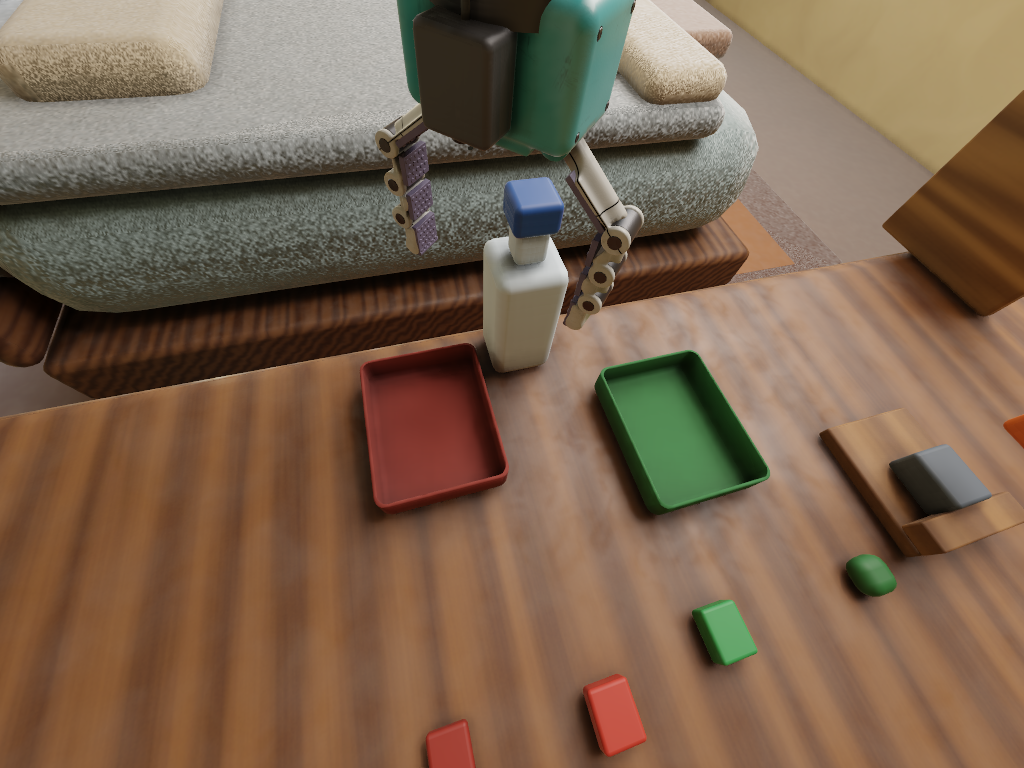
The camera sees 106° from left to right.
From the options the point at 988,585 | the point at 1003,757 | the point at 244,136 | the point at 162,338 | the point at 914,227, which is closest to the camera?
the point at 1003,757

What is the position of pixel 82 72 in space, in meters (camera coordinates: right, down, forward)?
(-0.859, -0.623, 0.774)

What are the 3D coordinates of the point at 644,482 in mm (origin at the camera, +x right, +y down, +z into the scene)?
(114, 85, 333)

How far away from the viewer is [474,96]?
13.9cm

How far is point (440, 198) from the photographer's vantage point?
38.52 inches

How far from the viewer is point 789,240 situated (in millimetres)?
1847

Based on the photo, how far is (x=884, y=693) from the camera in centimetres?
28.7

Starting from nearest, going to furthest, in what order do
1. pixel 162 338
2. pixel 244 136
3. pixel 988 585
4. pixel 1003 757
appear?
pixel 1003 757 → pixel 988 585 → pixel 244 136 → pixel 162 338

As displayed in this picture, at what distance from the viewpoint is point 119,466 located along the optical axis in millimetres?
330

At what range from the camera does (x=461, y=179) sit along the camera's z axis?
97.9cm

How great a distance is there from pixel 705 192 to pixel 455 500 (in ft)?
4.153

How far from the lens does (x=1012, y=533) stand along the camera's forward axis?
354mm

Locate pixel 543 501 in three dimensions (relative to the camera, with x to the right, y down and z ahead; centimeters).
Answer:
(2.8, 10.3, 34.0)

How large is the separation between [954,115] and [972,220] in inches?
111.98

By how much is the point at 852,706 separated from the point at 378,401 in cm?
44.4

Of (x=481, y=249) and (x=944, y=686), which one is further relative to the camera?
(x=481, y=249)

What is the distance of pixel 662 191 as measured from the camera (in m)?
1.140

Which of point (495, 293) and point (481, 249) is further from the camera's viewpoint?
point (481, 249)

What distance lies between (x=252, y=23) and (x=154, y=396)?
1238 mm

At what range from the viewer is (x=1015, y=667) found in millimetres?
301

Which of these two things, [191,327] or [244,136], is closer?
[244,136]

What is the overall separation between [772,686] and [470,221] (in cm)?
104.8

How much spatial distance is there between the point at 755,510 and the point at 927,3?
357.9 cm
